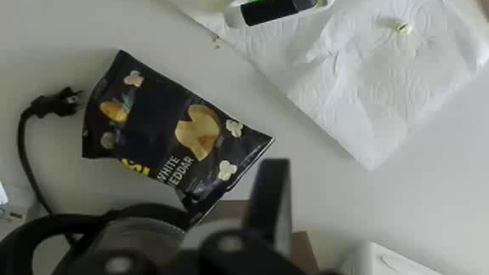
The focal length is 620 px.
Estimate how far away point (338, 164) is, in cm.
67.0
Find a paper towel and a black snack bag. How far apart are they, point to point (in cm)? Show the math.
Paper towel: at (375, 77), depth ≈ 63.2 cm
Black snack bag: at (173, 133), depth ≈ 61.3 cm
Gap in the image plane ≈ 20.8 cm
Depth gap = 63.2 - 61.3 = 1.9 cm
Straight-line distance = sqrt(gap in the image plane^2 + depth gap^2) = sqrt(20.8^2 + 1.9^2) = 20.9 cm
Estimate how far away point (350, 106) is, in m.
0.641
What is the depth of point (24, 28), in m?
0.631
